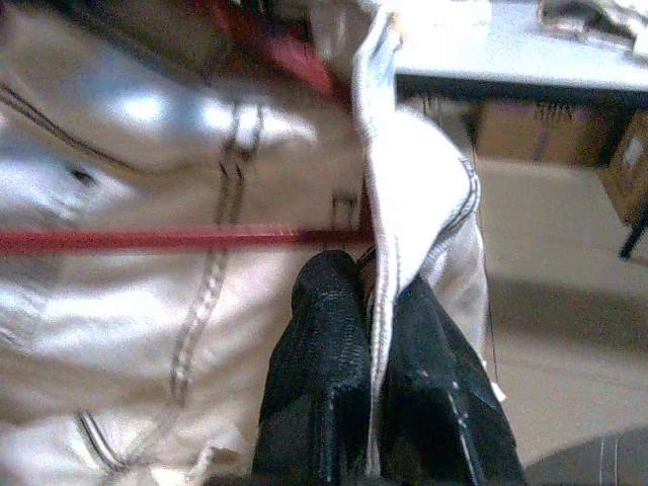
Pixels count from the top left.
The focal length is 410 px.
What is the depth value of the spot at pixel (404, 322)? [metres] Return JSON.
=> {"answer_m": 0.065}
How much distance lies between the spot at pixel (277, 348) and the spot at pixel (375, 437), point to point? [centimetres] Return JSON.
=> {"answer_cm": 2.1}
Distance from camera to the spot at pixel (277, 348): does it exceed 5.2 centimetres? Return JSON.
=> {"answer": true}
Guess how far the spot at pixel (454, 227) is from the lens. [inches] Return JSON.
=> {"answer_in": 3.3}
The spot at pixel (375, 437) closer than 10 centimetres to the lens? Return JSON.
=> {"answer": true}
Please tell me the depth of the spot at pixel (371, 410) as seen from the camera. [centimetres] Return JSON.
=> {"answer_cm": 6.5}
